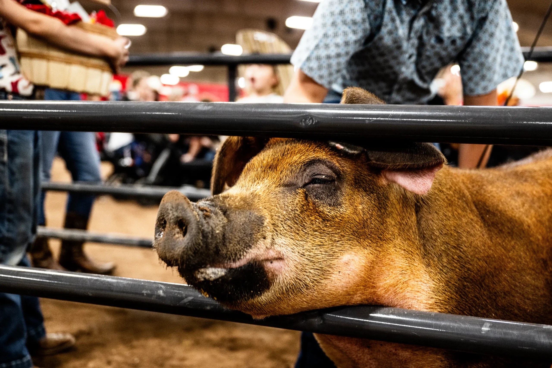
Q: For this image, determine the depth of the brown cowboy boot at [77, 252].
A: About 10.2 ft
Q: How wide must the gripper open to fit around the brown cowboy boot at [77, 252]?
A: About 0.4 ft
Q: How far from the camera would you say the blue jeans at [73, 158] is?
A: About 9.9 ft
